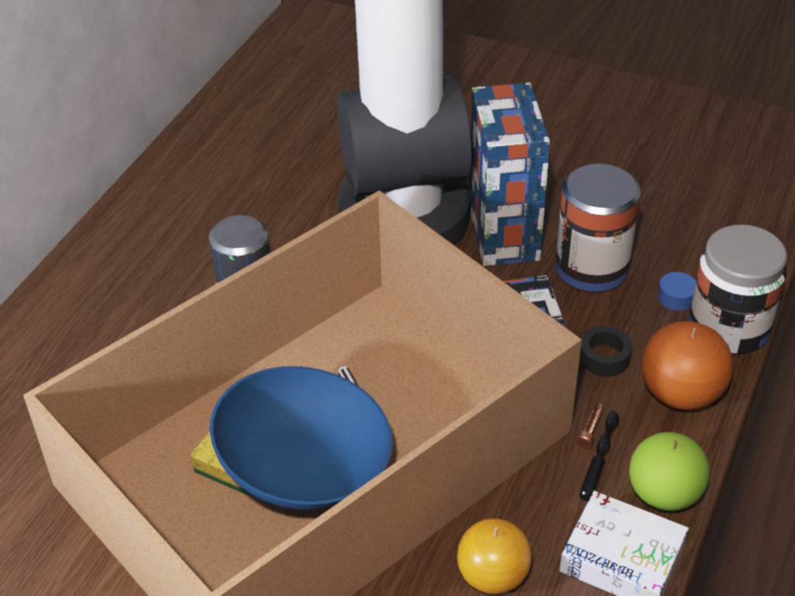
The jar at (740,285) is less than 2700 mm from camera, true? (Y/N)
Y
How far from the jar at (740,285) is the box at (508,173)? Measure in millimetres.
About 241 mm, straight-line.
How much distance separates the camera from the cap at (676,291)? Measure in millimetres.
Depth: 1280 mm.
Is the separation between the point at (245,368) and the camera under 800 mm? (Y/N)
N
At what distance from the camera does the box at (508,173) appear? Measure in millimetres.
1252 mm from the camera.
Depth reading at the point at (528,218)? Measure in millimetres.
1296 mm.
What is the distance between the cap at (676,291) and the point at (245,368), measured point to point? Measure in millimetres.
Looks like 424 mm.
